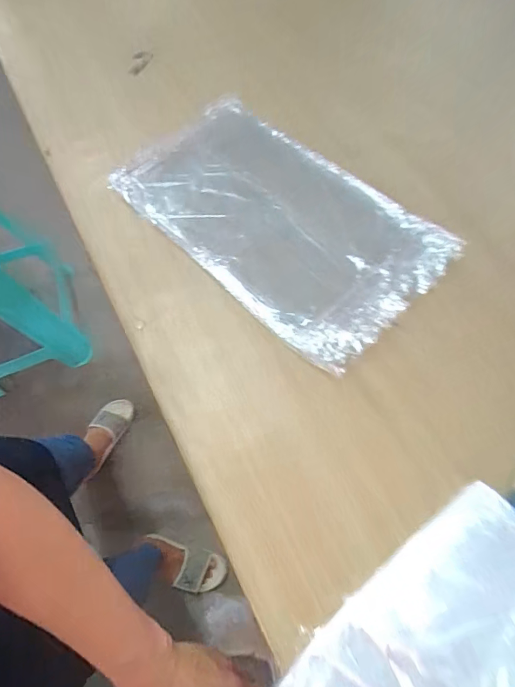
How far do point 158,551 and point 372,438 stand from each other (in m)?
0.992

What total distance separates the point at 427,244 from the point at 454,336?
114mm

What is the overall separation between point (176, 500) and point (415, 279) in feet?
3.503

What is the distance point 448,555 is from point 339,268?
302 mm

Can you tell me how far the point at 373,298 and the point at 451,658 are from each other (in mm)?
312

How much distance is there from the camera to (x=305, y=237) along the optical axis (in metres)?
0.498

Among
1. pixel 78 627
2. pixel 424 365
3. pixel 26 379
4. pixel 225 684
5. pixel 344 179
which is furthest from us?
pixel 26 379

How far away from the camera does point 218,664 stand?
36.0cm

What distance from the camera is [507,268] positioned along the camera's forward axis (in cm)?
48.9

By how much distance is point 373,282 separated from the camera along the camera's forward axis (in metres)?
0.452

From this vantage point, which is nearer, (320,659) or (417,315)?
(320,659)

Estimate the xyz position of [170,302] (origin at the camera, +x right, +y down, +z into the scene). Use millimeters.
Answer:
(-100, -47, 465)

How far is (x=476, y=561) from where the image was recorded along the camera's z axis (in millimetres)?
314

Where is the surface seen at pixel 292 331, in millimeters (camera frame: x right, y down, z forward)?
(38, -13, 438)

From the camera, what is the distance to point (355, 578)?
0.357 m

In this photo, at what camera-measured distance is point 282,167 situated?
0.545m

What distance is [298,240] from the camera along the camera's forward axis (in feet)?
1.632

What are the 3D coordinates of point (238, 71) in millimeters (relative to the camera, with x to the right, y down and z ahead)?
(-40, -579, 861)

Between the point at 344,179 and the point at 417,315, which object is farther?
the point at 344,179

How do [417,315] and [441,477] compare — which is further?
[417,315]

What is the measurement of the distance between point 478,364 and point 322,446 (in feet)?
0.617

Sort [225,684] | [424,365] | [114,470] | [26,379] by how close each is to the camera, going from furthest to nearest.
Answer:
[26,379] > [114,470] > [424,365] > [225,684]

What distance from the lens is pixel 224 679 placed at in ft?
1.135
